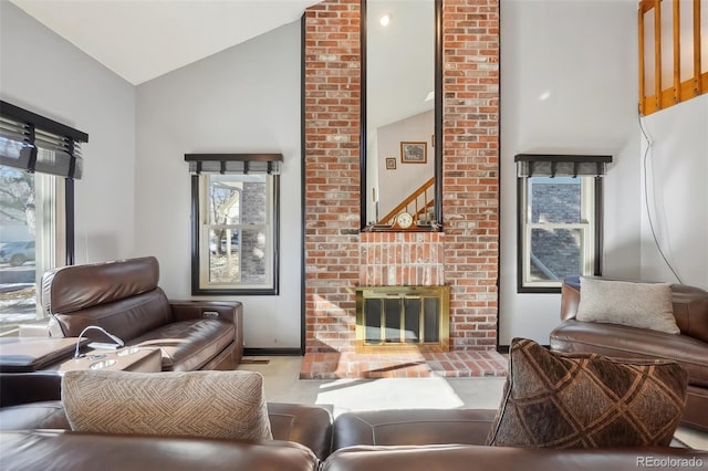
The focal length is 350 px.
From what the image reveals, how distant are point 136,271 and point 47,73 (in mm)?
1483

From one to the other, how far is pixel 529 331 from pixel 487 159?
174cm

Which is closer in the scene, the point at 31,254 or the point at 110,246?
the point at 31,254

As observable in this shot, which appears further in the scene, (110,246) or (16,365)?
(110,246)

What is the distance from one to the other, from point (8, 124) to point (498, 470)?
114 inches

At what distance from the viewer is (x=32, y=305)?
2373 millimetres

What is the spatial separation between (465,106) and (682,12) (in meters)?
1.95

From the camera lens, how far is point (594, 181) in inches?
139

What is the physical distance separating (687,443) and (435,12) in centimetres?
383

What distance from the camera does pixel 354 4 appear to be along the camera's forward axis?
3334mm

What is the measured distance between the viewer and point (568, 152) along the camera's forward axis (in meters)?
3.49

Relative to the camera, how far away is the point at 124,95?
328 centimetres

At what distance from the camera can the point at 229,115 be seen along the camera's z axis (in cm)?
344

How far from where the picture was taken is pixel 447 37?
3.39 meters

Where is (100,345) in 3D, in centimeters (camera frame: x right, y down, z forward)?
(-121, 52, 168)

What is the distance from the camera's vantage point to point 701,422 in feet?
6.87

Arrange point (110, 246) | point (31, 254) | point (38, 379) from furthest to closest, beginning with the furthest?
1. point (110, 246)
2. point (31, 254)
3. point (38, 379)

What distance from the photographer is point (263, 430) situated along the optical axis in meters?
0.85

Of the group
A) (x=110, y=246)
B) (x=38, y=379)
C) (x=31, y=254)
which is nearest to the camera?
(x=38, y=379)

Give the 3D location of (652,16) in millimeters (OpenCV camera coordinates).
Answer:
(2849, -2098, 3391)

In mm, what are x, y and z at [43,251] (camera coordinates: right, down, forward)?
(-2186, 113, 2500)

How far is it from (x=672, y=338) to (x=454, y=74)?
2.71m

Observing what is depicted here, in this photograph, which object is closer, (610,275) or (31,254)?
(31,254)
